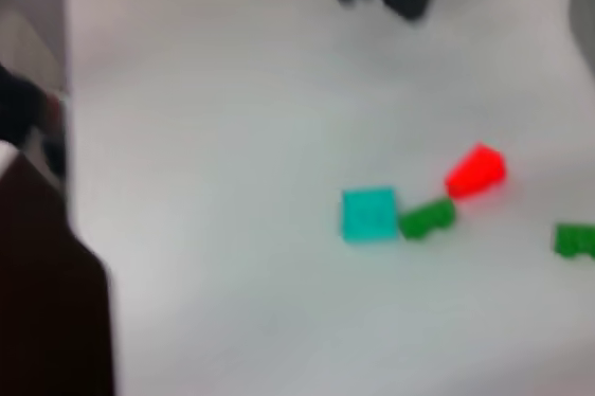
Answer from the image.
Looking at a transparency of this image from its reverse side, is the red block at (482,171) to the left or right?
Left.
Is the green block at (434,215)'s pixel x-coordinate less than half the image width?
No.
